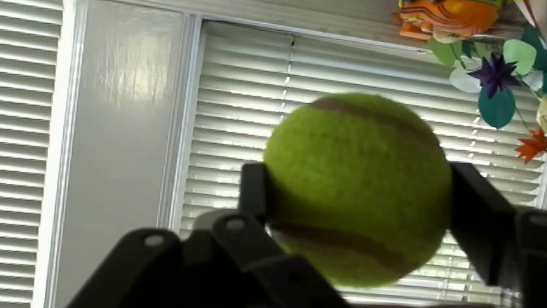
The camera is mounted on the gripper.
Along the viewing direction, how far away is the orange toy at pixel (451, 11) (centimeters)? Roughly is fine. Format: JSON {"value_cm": 58}
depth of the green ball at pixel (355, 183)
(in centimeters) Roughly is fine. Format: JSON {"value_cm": 14}
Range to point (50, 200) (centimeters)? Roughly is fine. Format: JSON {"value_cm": 72}
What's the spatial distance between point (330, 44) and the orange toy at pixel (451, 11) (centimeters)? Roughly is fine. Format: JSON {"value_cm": 22}
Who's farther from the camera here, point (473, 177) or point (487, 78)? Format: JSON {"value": "point (487, 78)"}
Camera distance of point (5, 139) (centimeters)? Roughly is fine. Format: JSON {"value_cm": 70}
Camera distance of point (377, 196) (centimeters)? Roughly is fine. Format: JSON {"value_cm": 14}
